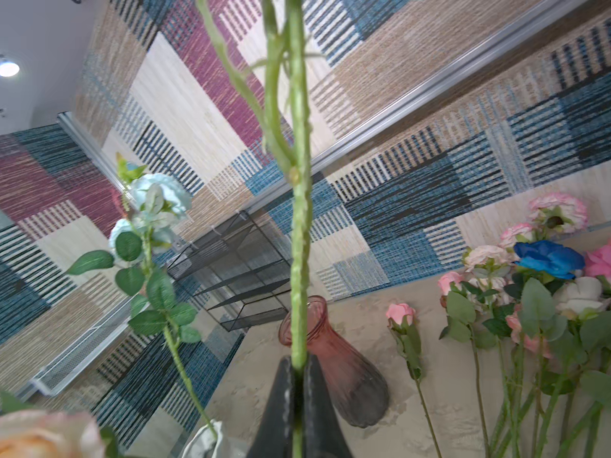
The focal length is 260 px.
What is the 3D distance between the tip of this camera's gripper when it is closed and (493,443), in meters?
0.42

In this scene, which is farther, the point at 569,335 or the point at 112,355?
the point at 112,355

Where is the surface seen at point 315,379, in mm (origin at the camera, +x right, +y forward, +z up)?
(3, 80, -43)

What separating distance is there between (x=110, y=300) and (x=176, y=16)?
0.74m

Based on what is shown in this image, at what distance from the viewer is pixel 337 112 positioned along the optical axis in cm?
55.8

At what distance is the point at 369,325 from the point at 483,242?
1.046ft

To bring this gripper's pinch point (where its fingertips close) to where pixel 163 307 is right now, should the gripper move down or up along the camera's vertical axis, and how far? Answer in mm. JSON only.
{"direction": "down", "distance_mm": 45}

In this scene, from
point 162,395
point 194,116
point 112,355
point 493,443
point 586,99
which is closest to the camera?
point 493,443

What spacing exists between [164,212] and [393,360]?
49.8 cm

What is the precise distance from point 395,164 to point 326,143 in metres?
0.16

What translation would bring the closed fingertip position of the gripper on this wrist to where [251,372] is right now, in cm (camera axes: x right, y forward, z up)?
(-16.3, 69.9, -36.5)

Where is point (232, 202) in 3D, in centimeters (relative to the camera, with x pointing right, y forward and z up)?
(-22.4, 78.4, 7.6)

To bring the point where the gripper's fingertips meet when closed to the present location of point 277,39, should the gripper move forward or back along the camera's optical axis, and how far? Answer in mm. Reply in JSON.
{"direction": "back", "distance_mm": 20}

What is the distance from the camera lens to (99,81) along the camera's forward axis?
27.47 inches

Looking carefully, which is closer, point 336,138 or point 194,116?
point 336,138

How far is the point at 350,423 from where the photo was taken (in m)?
0.46

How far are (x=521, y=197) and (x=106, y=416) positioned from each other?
1111 mm

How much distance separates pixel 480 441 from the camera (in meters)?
0.36

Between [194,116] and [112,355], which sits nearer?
[194,116]

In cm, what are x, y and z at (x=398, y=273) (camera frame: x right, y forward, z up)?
(25.3, 71.7, -11.3)

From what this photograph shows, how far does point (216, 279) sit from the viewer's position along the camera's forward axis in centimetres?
96.1

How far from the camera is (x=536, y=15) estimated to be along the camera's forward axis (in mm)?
358

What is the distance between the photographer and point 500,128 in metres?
0.49

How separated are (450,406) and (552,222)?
1.138 ft

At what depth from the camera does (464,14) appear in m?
0.42

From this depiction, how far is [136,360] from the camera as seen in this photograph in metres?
0.77

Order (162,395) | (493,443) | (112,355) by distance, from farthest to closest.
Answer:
1. (162,395)
2. (112,355)
3. (493,443)
